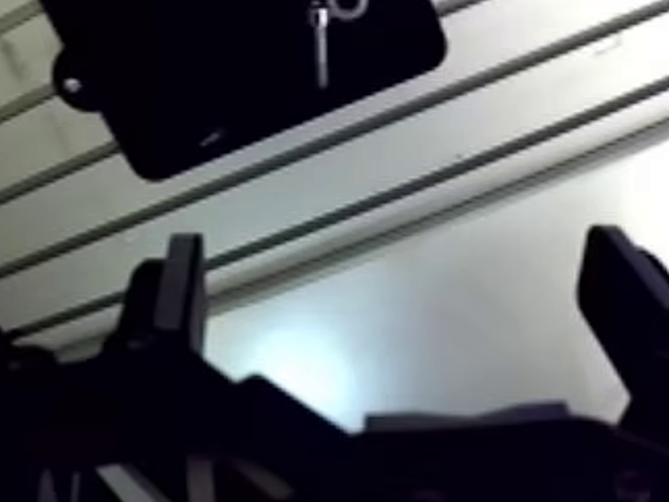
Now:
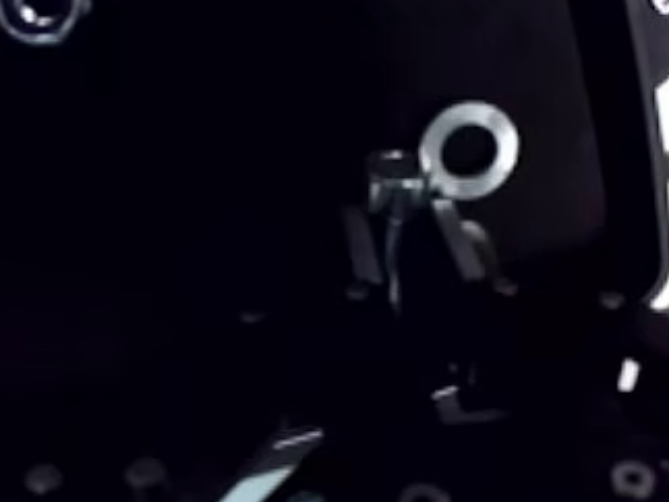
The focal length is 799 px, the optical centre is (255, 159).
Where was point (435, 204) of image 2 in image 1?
[334, 21]
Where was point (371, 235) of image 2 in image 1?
[308, 34]
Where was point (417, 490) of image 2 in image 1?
on the gripper
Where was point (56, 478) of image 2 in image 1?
on the gripper
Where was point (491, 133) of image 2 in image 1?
out of view
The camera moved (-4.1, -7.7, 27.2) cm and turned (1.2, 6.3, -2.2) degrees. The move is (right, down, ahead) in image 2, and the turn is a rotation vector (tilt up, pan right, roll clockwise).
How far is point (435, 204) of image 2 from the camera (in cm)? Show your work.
Match in image 1: (334, 21)
Lens distortion: small
Without the rotation = (334, 21) rotated by (-1.2, -6.3, 2.2) degrees = (251, 40)
Disparity in x = 251 - 435 = -184 px
Pixels from centre = 251 - 255 = -4 px
Depth = (focal length * move right - pixels from centre * move ahead) / disparity = (799 * (-4.1) - (-4) * 27.2) / (-184) = (-3275.9 - (-108.8)) / (-184) = -3167.1 / (-184) = 17.2 cm
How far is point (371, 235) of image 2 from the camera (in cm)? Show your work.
Match in image 1: (308, 34)
Lens distortion: small
Without the rotation = (308, 34) rotated by (-1.2, -6.3, 2.2) degrees = (224, 52)
Disparity in y = 52 - 235 = -183 px
Pixels from centre = 52 - 159 = -107 px
Depth = (focal length * move down - pixels from centre * move ahead) / disparity = (799 * (-7.7) - (-107) * 27.2) / (-183) = (-6152.3 - (-2910.4)) / (-183) = -3241.9 / (-183) = 17.7 cm
